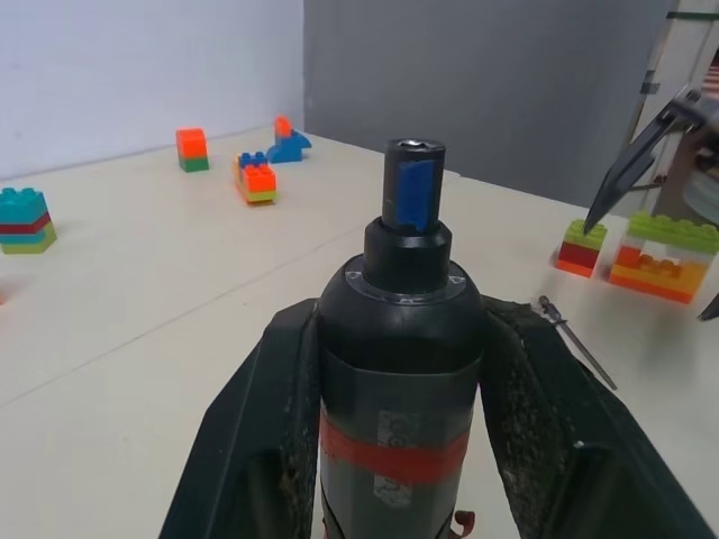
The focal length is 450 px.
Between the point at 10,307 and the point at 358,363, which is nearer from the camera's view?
the point at 358,363

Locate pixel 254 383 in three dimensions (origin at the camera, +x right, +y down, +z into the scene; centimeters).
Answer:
(-1.6, 1.8, 6.7)

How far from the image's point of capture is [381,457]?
85mm

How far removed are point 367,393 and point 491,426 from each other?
0.081ft

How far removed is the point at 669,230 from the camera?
0.37m

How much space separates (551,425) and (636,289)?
38.6 centimetres

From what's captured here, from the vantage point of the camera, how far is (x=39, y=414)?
0.753ft

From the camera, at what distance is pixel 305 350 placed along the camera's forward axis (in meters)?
0.07

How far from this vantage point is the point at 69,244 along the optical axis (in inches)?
15.52

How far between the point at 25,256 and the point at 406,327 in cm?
41.9

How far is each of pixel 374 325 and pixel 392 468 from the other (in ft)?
0.10

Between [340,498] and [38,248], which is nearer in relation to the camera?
[340,498]

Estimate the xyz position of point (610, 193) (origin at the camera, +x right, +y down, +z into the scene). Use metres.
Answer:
(0.161, -0.048, 0.282)

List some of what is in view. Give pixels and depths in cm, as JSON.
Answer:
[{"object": "electric screwdriver", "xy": [401, 372], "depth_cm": 7.8}]

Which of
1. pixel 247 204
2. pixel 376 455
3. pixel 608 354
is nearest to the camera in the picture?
pixel 376 455

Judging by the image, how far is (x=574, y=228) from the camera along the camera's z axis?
40.8cm

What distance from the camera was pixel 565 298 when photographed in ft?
1.19

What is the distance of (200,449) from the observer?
0.06 metres
